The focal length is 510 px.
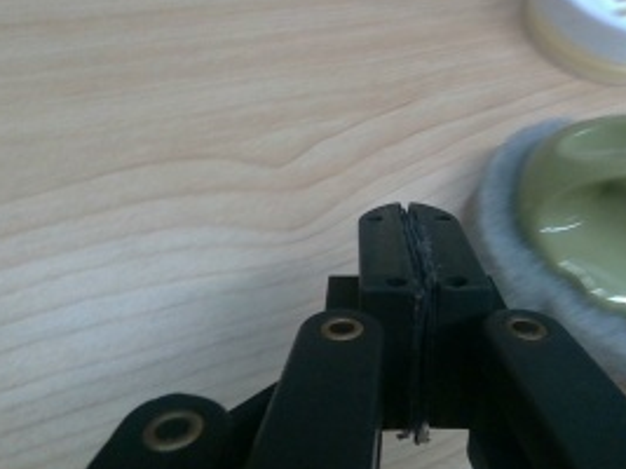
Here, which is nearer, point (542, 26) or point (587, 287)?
point (587, 287)

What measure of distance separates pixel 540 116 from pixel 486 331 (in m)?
0.155

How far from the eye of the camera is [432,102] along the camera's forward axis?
196 millimetres

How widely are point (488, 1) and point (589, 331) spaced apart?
168 mm

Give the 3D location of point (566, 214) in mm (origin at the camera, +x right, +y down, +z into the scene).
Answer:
(77, -6, 149)

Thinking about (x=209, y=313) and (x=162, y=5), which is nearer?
(x=209, y=313)

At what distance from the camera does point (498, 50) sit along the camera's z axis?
0.702 feet

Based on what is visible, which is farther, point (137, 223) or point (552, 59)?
point (552, 59)

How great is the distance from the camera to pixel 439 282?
82mm

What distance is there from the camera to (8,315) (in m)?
0.146

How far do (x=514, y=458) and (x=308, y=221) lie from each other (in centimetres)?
11.0

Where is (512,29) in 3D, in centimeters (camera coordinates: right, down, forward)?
(9.0, -9.3, 22.2)

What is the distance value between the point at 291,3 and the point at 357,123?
7.0cm

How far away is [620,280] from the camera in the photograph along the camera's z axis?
14.0cm

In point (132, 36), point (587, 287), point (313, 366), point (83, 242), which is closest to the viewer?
point (313, 366)

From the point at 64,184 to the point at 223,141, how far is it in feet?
0.170

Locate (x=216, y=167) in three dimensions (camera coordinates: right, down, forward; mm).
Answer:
(-32, -23, 175)

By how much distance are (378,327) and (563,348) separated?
0.026m

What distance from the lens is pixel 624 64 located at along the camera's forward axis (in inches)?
7.83

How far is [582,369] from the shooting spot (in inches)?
2.44

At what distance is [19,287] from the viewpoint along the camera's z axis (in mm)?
151

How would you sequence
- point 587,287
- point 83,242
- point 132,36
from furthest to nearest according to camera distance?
point 132,36 > point 83,242 > point 587,287

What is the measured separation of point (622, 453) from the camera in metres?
0.049
